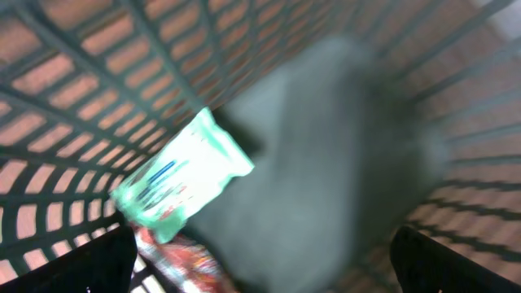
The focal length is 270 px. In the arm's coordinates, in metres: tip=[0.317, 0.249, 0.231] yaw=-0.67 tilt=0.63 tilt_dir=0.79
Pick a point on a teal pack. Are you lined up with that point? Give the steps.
Teal pack: pixel (183, 177)
Where the gripper would land if lowered vertically: (245, 206)
Offset right in the picture ≈ -0.062 m
Offset up in the picture ≈ 0.030 m
Picture right, in the arm's axes = (cos(yaw), sin(yaw)) = (cos(-0.67), sin(-0.67)) = (0.784, -0.621)
Picture up, in the arm's axes = (-sin(yaw), cos(yaw)) = (0.621, 0.784)
Move = offset right * picture right + offset up * picture up = -0.062 * (0.784, -0.621) + 0.030 * (0.621, 0.784) = (-0.030, 0.062) m
New position = tip + move = (0.317, 0.249) + (-0.030, 0.062) = (0.287, 0.311) m
Length of the move = sqrt((-0.030)^2 + 0.062^2) = 0.069 m
Lined up (within 0.02 m)? 0.069 >= 0.02, so no
